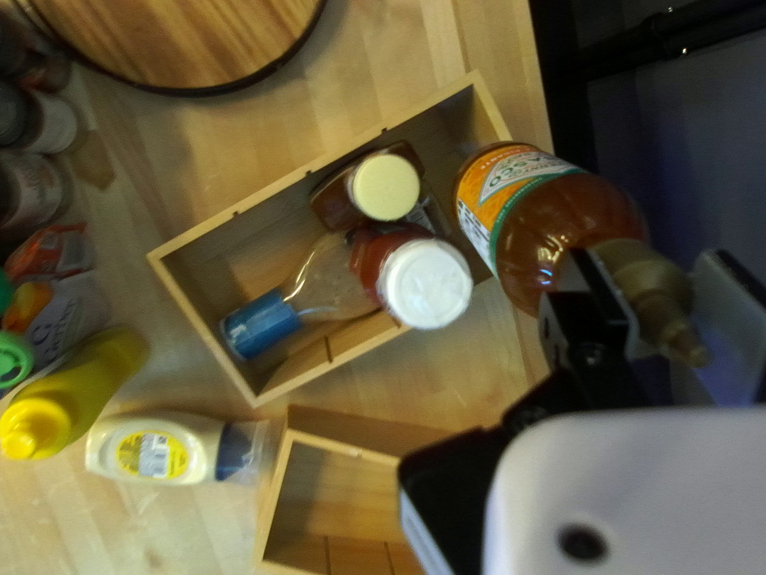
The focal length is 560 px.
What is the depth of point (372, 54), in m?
0.487
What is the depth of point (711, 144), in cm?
57.4
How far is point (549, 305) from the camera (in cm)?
14.2
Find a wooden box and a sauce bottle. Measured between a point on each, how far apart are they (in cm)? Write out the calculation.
Wooden box: at (226, 262), depth ≈ 48.0 cm
Sauce bottle: at (56, 406), depth ≈ 34.7 cm
Gap across the image ≈ 10.9 cm
Depth gap = 48.0 − 34.7 = 13.3 cm
Distance = √(gap across the image² + depth gap²) = √(10.9² + 13.3²) = 17.2 cm
